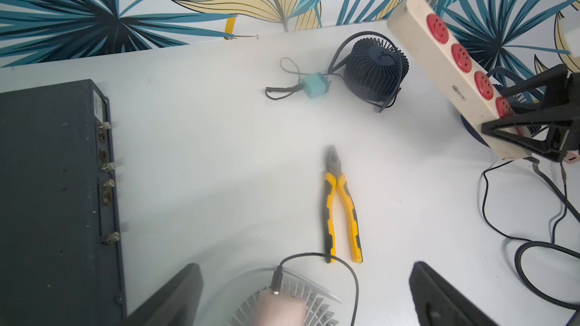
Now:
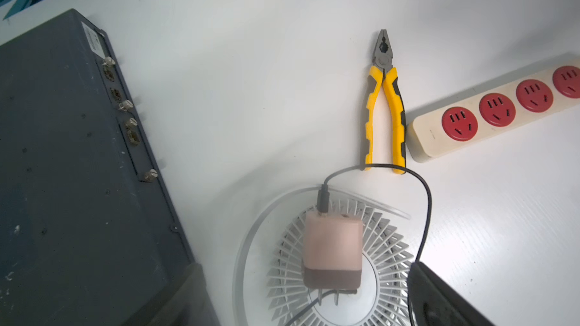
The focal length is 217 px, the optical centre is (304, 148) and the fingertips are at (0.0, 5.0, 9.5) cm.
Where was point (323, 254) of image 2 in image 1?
out of view
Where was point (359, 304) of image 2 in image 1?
out of view
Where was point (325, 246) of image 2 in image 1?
[273, 323]
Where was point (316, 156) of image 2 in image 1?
[276, 239]
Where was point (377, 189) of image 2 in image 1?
[322, 275]
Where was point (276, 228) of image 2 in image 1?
[227, 309]
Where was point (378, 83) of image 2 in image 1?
[333, 186]
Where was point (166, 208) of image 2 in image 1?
[116, 276]
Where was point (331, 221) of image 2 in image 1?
[281, 300]
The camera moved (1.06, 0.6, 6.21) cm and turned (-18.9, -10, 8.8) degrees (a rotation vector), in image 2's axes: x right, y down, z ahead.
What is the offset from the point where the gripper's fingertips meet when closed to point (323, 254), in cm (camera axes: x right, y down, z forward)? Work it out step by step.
Match in image 1: out of view, so can't triangulate
Estimated depth ≈ 14.9 cm
Right of the camera ≈ 1.3 cm
Down from the camera ≈ 6.9 cm
From the fingertips = (right, down, depth) - fingertips = (1.3, 6.9, 14.9) - (0.0, 5.0, 9.5) = (1.3, 1.9, 5.4) cm
Would the fingertips close on that exact spot? no
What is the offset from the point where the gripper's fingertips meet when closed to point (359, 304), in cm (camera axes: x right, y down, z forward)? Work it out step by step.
Match in image 1: out of view, so can't triangulate
Estimated depth ≈ 16.7 cm
Right of the camera ≈ 4.2 cm
Down from the camera ≈ 11.3 cm
From the fingertips = (right, down, depth) - fingertips = (4.2, 11.3, 16.7) - (0.0, 5.0, 9.5) = (4.2, 6.3, 7.2) cm
Would the fingertips close on that exact spot? no
